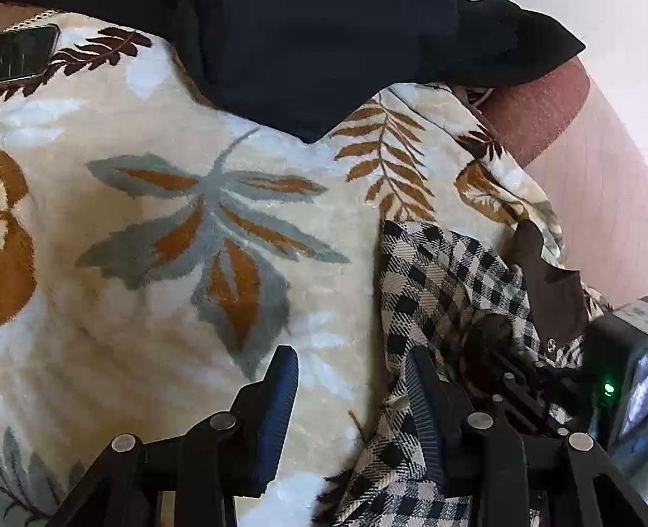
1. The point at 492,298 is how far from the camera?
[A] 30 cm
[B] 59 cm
A
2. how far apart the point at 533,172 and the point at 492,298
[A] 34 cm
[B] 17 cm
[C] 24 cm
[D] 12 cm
C
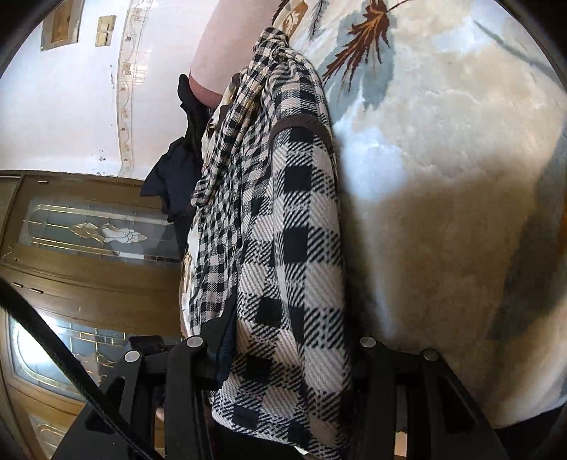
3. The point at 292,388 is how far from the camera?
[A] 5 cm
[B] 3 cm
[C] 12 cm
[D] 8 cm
D
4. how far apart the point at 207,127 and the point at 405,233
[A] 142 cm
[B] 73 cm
B
